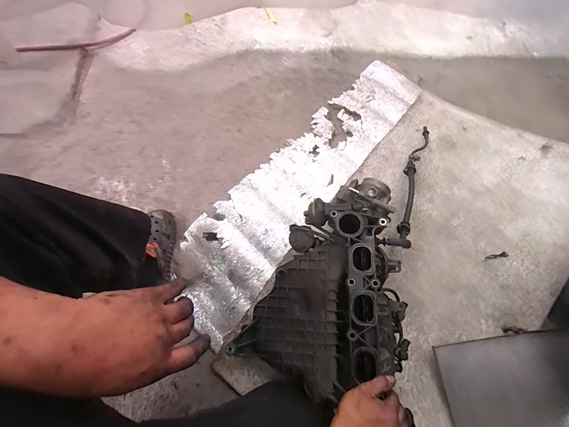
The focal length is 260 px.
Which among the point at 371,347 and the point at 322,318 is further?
the point at 322,318

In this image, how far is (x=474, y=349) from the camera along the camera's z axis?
586mm

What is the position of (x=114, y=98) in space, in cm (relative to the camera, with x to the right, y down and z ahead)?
(-59.4, -40.1, 91.1)

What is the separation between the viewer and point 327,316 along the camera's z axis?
0.523 metres

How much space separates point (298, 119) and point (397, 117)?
1.042 ft

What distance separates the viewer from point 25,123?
0.893 m

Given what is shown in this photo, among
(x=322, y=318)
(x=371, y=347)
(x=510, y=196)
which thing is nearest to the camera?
(x=371, y=347)

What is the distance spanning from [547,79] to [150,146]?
53.87 inches

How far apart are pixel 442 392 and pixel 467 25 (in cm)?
120.2

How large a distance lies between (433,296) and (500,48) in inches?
37.49

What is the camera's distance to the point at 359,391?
0.408m

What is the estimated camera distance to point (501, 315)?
24.38 inches

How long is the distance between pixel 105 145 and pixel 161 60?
37.6cm

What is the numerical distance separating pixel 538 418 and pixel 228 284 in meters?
0.727

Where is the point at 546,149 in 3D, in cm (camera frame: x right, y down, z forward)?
(70.3, -17.0, 69.9)

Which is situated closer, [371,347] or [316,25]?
[371,347]

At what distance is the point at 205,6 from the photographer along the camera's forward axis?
1.175 metres

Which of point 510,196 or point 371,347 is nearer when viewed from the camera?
point 371,347

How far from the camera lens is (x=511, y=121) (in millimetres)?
883

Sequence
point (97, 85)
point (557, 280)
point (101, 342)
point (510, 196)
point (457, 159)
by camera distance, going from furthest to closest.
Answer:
1. point (97, 85)
2. point (457, 159)
3. point (510, 196)
4. point (557, 280)
5. point (101, 342)

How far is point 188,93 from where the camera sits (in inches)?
35.74

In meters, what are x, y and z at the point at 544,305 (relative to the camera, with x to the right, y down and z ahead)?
(0.608, 0.215, 0.609)

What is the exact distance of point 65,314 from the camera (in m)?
0.200
